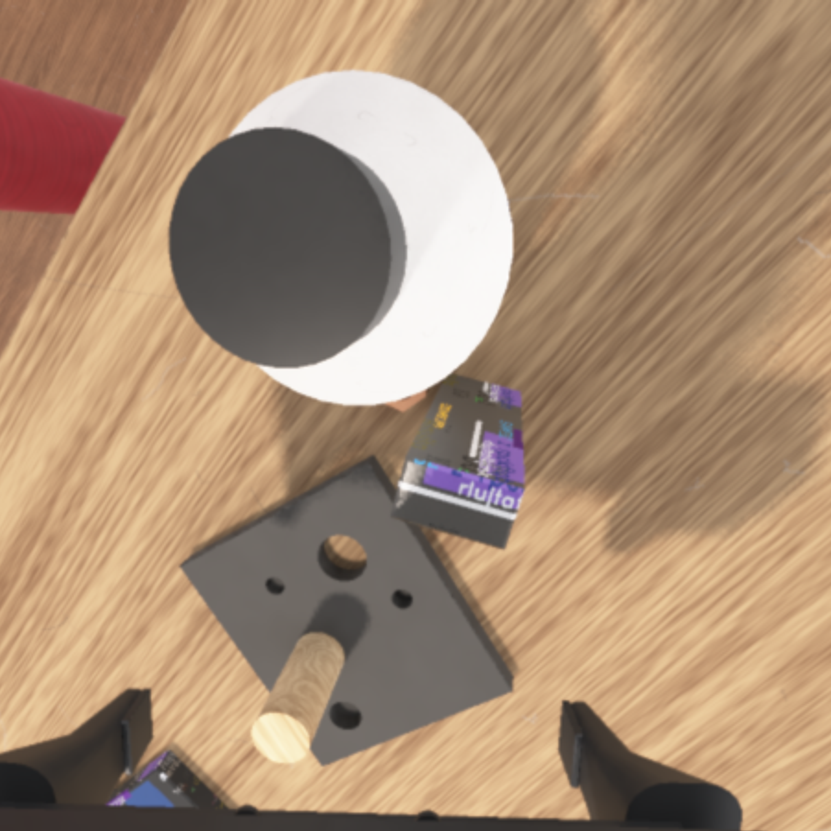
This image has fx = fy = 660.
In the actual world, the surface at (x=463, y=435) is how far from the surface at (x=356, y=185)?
8 centimeters
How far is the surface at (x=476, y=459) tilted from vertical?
0°
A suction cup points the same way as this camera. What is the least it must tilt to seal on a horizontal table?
17°
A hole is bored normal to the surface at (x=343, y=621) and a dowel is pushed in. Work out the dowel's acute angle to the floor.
90°
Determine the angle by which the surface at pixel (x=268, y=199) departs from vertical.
90°
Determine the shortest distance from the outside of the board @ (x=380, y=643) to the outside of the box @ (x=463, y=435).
3 centimeters
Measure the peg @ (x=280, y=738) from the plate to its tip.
4 centimeters
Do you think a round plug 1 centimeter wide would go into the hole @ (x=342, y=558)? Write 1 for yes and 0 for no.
1
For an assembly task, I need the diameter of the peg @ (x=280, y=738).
2 centimeters
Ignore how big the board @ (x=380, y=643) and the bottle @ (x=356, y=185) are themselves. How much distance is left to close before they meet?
4 centimeters
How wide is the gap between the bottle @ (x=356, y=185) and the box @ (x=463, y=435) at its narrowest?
1 centimeter
